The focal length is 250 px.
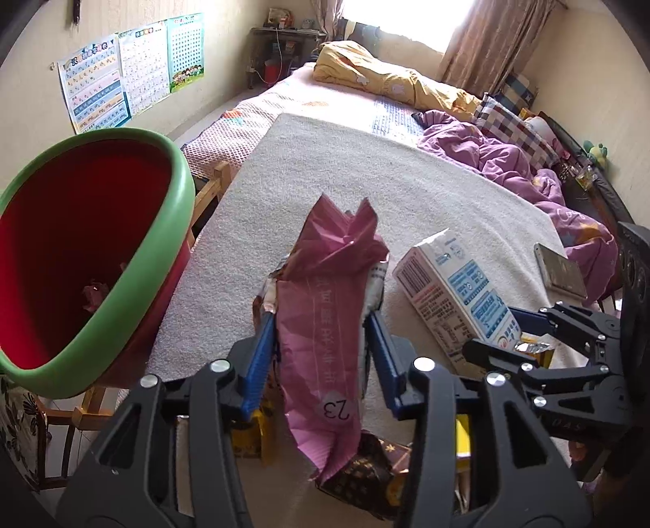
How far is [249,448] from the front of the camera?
9.4 centimetres

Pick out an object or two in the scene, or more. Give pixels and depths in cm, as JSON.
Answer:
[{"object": "pink wrapper", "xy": [325, 309], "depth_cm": 11.3}]

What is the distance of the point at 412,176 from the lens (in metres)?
0.274

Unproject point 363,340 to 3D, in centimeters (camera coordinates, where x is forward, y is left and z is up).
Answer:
(10.6, -1.8, -3.8)

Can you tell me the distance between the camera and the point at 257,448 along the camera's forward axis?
0.095m

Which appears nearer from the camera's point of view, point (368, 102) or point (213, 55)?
point (368, 102)

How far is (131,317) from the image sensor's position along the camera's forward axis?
87 mm

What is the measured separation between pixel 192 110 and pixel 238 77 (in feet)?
2.333

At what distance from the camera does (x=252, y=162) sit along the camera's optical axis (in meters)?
0.230

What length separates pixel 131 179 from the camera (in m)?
0.186

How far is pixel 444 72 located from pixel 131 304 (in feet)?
9.295

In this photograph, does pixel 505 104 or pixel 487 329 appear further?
pixel 505 104

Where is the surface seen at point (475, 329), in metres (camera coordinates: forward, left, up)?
(0.136, -0.099, -0.049)

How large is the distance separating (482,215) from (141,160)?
0.382 m

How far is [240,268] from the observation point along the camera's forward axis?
16.8cm

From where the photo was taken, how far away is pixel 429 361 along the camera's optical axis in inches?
2.96

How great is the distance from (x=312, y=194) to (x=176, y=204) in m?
0.125

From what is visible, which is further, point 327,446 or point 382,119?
point 382,119
